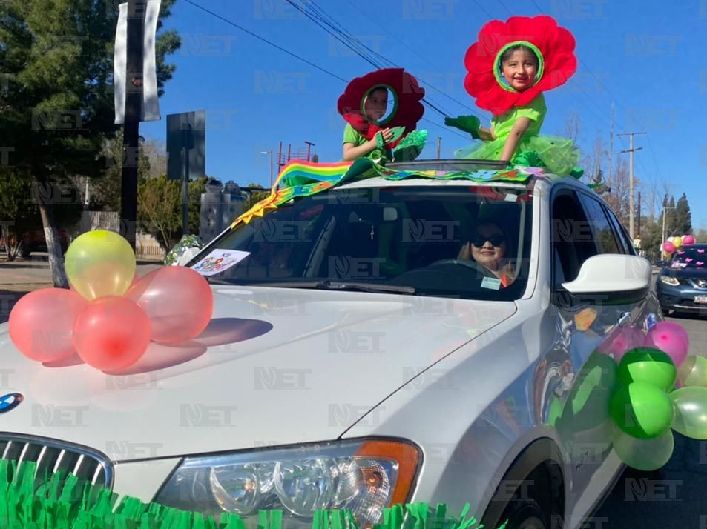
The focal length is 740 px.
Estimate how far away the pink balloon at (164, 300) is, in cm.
236.5
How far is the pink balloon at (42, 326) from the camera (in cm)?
230.1
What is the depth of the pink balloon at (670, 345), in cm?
428.1
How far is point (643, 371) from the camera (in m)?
3.307
